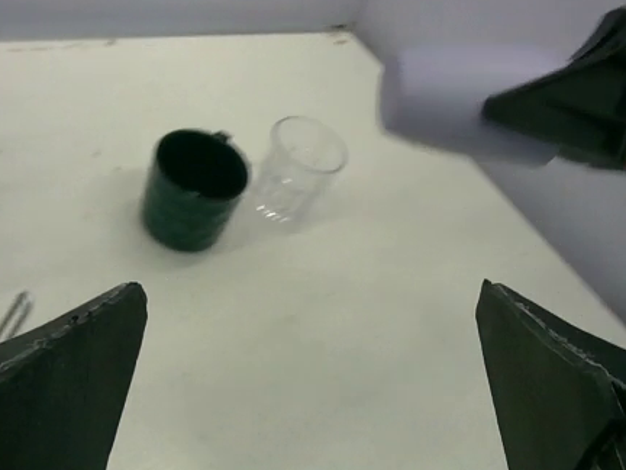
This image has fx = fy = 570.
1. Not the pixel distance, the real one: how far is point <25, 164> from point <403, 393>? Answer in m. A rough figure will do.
0.42 m
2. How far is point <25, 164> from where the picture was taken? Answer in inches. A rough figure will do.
21 in
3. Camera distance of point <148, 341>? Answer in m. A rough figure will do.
0.48 m
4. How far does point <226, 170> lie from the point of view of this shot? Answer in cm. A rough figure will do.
55 cm
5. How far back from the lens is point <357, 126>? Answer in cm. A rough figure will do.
81 cm
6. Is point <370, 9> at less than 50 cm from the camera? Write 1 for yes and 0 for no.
0
